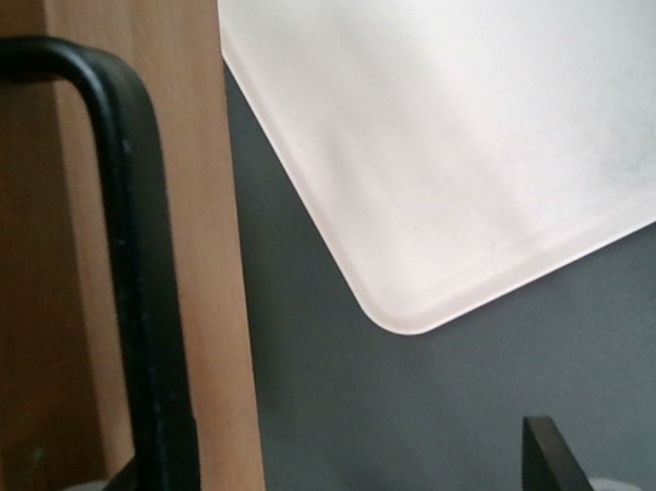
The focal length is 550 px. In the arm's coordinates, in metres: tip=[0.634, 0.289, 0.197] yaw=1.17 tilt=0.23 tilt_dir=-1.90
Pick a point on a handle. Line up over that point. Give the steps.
Handle: at (142, 264)
Spot straight below the gripper: (449, 272)
Error right in the image ≈ -0.026 m
Error up in the image ≈ 0.055 m
Image right, in the arm's axes = (cos(yaw), sin(yaw)) = (cos(1.17), sin(1.17)) = (0.390, 0.921)
Image up, in the arm's axes = (-sin(yaw), cos(yaw)) = (-0.921, 0.390)
Move = error right × image right + error up × image up = -0.026 × (0.390, 0.921) + 0.055 × (-0.921, 0.390) = (-0.061, -0.002) m
New position = tip + move = (0.634, 0.289) + (-0.061, -0.002) = (0.573, 0.287) m
Length of the move = √((-0.061)² + (-0.002)²) = 0.061 m
Lined up before the move (within 0.02 m)? 0.061 ≥ 0.02, so no
